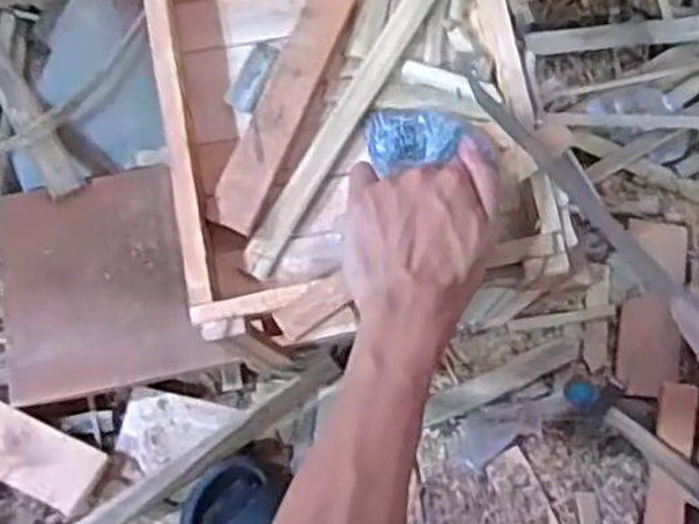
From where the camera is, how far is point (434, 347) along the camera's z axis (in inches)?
16.03

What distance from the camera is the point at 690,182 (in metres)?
0.78

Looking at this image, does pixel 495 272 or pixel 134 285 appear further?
pixel 134 285

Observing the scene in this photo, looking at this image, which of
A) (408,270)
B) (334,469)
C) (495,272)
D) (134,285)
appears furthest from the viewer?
(134,285)

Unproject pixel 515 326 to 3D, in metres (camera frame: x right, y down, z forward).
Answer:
(0.162, 0.062, 0.764)

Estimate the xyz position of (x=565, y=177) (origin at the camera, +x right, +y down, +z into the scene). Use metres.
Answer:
(0.217, -0.084, 0.777)

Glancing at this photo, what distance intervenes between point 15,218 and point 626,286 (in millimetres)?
578

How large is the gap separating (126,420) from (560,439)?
1.337ft

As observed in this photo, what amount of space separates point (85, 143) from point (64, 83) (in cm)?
6.1

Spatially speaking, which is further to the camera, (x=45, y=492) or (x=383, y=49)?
(x=45, y=492)

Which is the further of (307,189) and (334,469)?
(307,189)

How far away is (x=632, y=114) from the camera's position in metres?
0.79

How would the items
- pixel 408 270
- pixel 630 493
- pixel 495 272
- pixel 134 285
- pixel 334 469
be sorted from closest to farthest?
pixel 334 469 → pixel 408 270 → pixel 495 272 → pixel 630 493 → pixel 134 285

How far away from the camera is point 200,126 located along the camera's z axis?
545 millimetres

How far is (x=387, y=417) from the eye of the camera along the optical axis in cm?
37.0

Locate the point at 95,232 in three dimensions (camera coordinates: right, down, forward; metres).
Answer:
(-0.237, -0.028, 0.778)

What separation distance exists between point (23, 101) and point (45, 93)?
0.072 feet

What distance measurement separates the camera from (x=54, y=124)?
787mm

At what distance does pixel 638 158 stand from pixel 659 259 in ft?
0.36

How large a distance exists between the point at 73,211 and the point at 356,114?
36.0cm

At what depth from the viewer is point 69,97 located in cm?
78.3

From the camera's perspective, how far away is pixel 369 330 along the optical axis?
1.365 feet

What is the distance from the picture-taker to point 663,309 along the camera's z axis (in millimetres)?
731
